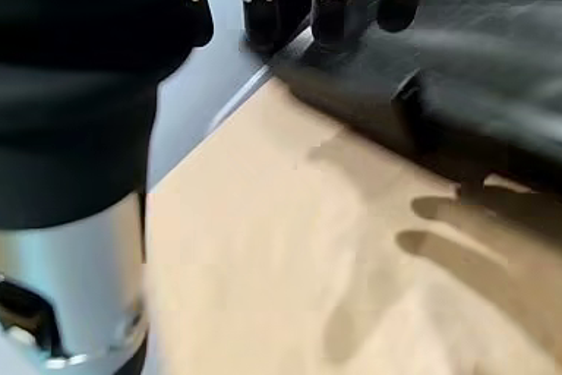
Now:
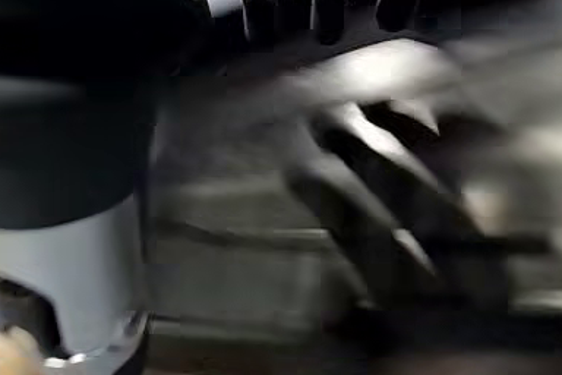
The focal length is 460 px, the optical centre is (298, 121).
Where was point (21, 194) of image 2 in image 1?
on the gripper
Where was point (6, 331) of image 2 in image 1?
on the gripper
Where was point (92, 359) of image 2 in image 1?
on the gripper
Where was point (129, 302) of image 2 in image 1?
on the gripper
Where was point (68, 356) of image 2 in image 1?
on the gripper
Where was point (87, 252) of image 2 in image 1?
on the gripper
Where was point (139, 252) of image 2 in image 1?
on the gripper
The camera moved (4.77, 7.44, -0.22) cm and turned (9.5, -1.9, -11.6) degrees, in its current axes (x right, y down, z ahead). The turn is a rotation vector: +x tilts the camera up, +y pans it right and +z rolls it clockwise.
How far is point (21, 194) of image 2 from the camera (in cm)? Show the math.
Same point in image 1: it moves with the camera, so can't triangulate
Estimated depth ~ 6.1 cm
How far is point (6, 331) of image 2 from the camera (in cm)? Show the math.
Same point in image 1: it moves with the camera, so can't triangulate
Estimated depth ~ 7.6 cm
